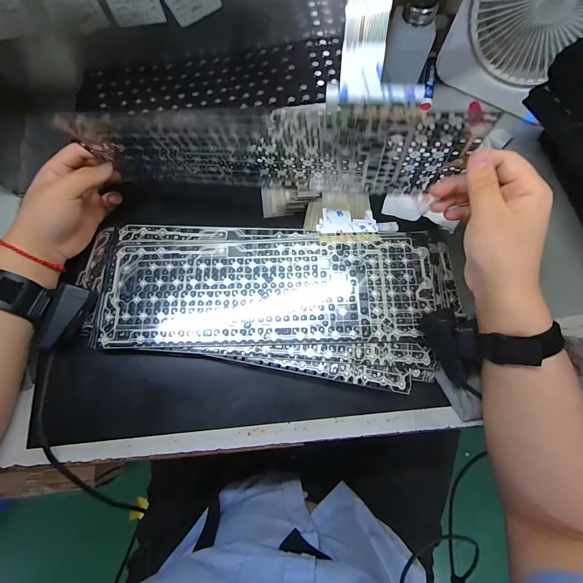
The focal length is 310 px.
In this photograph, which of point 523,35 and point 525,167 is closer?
point 525,167

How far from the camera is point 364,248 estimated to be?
0.353 metres

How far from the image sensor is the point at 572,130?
322 mm

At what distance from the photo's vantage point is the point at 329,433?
31.8 centimetres

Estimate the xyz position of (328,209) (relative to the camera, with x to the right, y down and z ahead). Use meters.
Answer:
(0.045, -0.099, 0.370)

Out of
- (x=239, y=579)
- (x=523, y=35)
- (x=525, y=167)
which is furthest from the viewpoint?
(x=523, y=35)

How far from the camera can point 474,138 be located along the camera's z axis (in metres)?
0.238

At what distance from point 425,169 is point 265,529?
1.477 ft

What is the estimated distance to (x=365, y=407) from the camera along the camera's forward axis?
0.319m

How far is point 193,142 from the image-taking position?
0.287m

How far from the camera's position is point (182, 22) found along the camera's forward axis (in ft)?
1.300

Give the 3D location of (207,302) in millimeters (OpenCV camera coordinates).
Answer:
(-93, 12, 341)

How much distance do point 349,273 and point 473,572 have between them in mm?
474

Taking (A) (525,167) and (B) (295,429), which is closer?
(A) (525,167)

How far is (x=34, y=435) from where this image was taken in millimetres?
308

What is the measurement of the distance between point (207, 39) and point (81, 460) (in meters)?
0.546

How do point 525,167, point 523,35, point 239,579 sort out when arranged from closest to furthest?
point 525,167
point 239,579
point 523,35

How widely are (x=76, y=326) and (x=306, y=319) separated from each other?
24.9 cm

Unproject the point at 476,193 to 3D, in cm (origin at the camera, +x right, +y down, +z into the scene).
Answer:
(15.2, -8.1, 25.2)

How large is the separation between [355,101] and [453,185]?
0.128 metres

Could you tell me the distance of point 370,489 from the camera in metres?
0.538

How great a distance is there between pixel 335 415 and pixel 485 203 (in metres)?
0.238

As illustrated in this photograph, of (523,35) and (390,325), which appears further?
(523,35)
